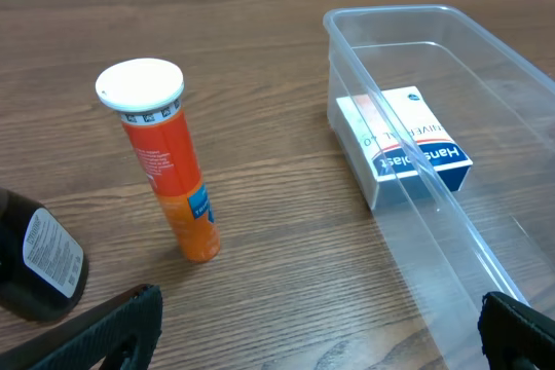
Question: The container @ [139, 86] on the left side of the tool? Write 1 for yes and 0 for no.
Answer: 1

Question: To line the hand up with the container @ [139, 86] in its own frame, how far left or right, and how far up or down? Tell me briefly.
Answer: Shift 7.2 centimeters left and 4.9 centimeters up.

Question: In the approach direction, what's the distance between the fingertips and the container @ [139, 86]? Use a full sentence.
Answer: Projected onto the approach axis, the distance from the fingertips to the container @ [139, 86] comes to 6.6 centimeters.

